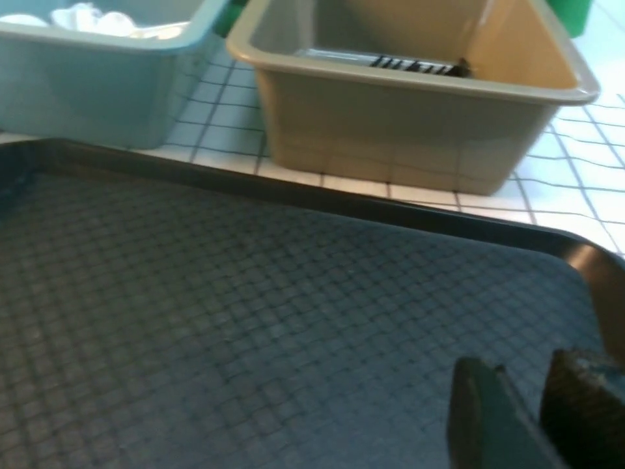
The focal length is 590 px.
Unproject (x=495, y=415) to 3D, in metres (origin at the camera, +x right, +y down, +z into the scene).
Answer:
(0.027, 0.027, 0.087)

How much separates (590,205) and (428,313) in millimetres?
181

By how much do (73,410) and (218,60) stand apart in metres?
0.407

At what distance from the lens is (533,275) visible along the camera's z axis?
361 millimetres

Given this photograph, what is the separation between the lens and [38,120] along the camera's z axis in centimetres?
43.1

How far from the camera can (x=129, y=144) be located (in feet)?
1.453

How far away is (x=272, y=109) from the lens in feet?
1.302

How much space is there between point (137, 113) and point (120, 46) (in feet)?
0.215

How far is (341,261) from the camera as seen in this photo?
0.357 metres

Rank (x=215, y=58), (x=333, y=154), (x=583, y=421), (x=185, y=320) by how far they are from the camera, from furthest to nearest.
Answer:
(x=215, y=58) → (x=333, y=154) → (x=185, y=320) → (x=583, y=421)

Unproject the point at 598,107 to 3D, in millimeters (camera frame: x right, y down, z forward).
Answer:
(265, -117, 554)

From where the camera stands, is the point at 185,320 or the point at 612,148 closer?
the point at 185,320

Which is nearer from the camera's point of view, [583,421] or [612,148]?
[583,421]

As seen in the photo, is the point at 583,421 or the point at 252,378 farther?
the point at 252,378

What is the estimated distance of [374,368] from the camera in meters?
0.294

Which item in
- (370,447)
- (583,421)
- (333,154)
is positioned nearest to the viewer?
(583,421)

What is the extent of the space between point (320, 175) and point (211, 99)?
5.76 inches

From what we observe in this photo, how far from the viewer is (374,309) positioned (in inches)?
12.88

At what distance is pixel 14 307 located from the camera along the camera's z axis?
0.304 metres

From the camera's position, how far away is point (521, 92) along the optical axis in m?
0.357

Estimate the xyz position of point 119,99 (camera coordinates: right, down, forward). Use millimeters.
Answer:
(-132, -92, 405)

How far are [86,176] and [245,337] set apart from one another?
0.181m

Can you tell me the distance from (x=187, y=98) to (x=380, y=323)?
0.274 meters
